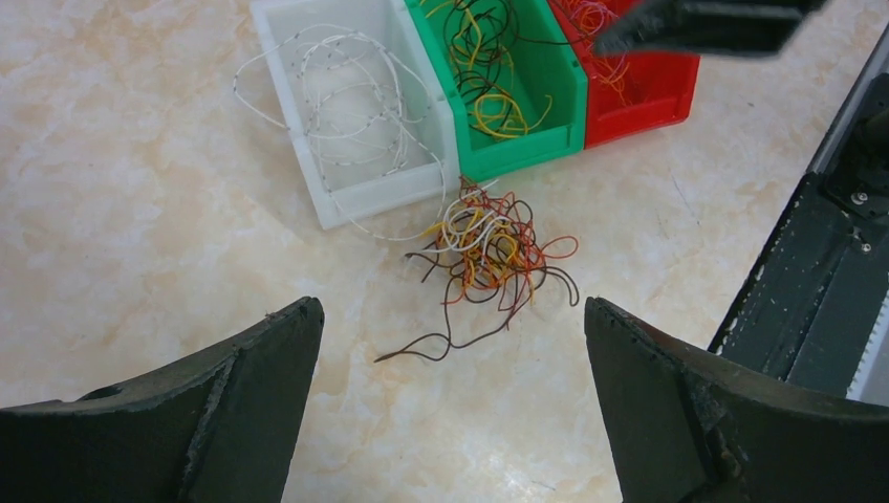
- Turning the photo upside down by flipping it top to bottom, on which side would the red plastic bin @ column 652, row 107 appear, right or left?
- right
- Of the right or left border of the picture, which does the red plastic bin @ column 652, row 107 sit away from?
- left
